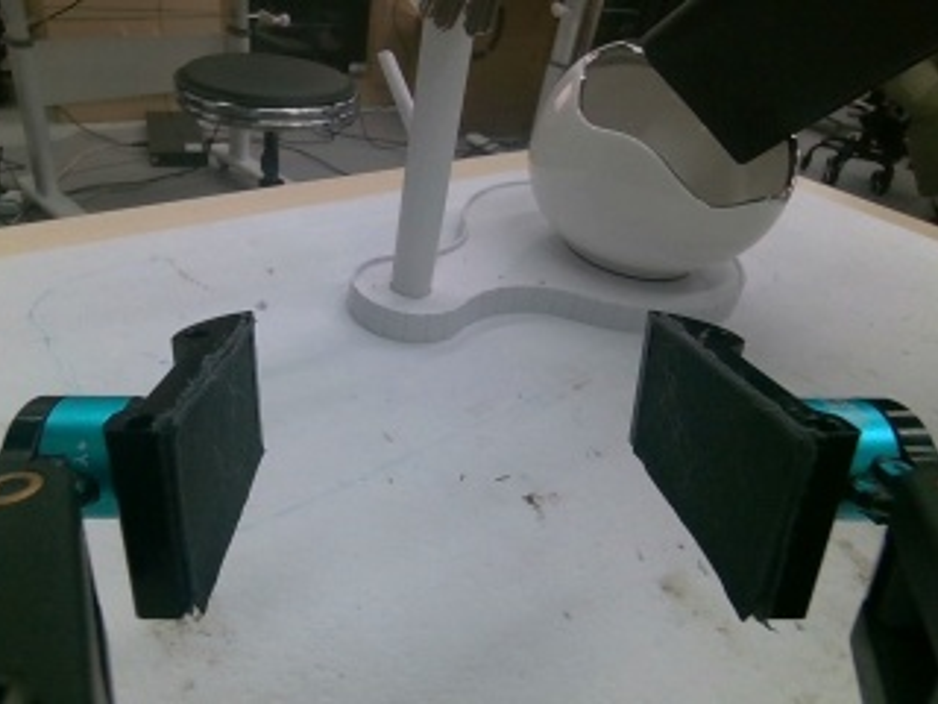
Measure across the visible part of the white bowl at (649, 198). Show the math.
Actual span ≈ 12.5 cm
Opposite edges: (540, 111), (757, 238)
Span in pixels = √((757 - 540)² + (238 - 111)²) = 251 px
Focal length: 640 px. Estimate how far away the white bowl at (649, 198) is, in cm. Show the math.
Distance from the camera = focal length · actual span / span in pixels = 640 · 12.5 / 251 = 31.9 cm
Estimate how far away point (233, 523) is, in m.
0.091
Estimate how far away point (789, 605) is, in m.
0.075
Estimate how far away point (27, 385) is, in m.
0.235
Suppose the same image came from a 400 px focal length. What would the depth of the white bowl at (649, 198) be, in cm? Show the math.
Distance from the camera = focal length · actual span / span in pixels = 400 · 12.5 / 251 = 19.9 cm
